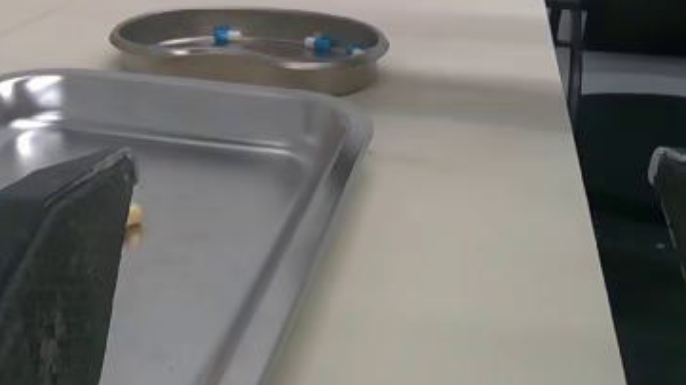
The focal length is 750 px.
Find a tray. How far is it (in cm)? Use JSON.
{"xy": [299, 67], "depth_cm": 41.7}
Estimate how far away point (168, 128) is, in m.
0.38
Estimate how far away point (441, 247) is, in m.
0.31
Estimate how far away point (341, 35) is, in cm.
50.5
